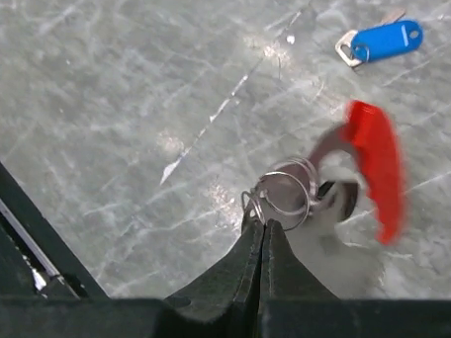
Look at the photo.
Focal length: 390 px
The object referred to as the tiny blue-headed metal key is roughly 5.8 centimetres long.
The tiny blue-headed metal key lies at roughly 26.5 centimetres from the camera.
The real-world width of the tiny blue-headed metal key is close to 2.3 centimetres.
